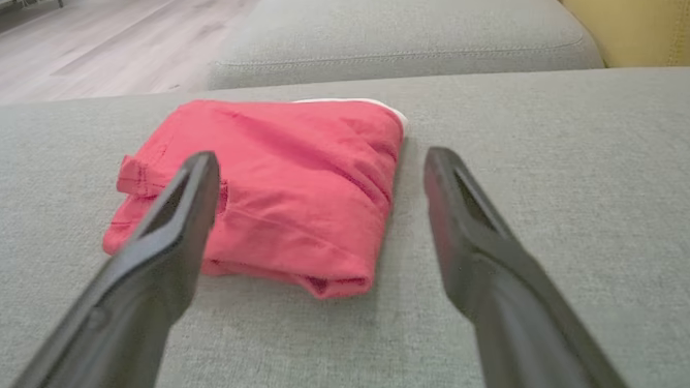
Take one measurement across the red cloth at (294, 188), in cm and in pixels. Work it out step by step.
Actual size ≈ 14.7 cm
Edges: (136, 155), (389, 209)
Apparent size = sqrt((389 - 136)^2 + (209 - 155)^2) = 259 px
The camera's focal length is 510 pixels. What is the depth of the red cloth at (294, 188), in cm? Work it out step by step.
Distance = focal length * actual size / apparent size = 510 * 14.7 / 259 = 28.9 cm
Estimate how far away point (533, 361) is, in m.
0.063
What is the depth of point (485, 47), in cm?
66.2
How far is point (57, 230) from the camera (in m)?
0.312
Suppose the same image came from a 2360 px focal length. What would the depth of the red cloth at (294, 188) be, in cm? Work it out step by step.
Distance = focal length * actual size / apparent size = 2360 * 14.7 / 259 = 133.9 cm
